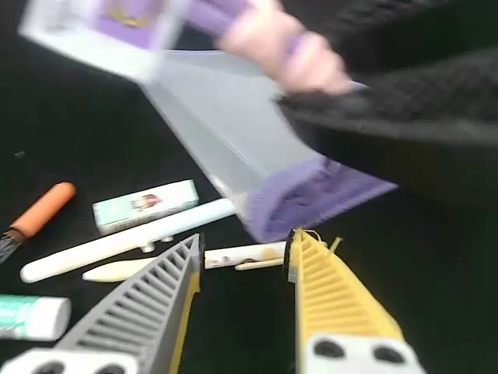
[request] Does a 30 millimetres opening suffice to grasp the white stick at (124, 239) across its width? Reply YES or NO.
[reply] YES.
